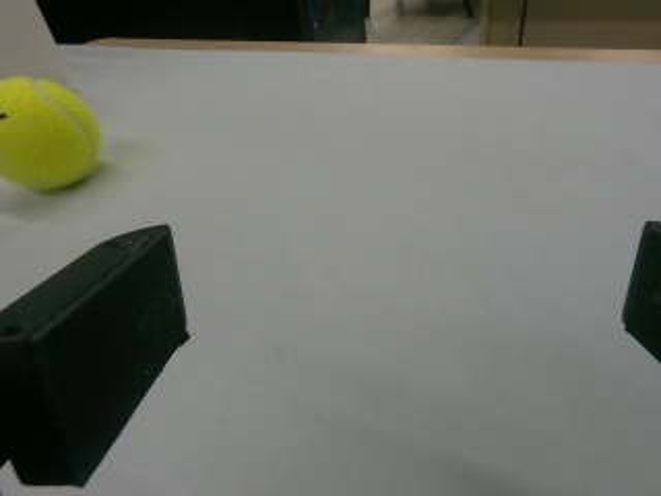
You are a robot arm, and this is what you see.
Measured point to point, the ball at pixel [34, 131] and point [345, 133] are 18 centimeters apart.
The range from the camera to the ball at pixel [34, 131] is 27 centimeters.
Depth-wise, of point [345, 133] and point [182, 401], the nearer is point [182, 401].
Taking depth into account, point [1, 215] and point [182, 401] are 21 centimeters apart.
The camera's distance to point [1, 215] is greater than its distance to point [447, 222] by 8 centimeters.
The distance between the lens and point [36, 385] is 6 centimeters.
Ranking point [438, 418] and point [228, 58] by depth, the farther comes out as point [228, 58].
